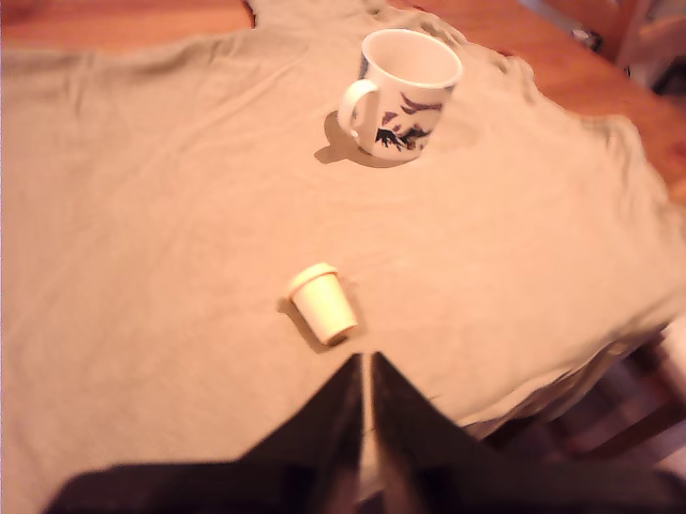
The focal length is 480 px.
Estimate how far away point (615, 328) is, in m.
0.351
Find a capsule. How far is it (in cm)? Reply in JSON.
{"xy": [323, 303], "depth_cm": 28.5}
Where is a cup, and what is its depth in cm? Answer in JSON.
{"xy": [401, 91], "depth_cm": 36.8}
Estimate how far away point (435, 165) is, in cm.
43.2
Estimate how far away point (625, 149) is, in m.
0.470
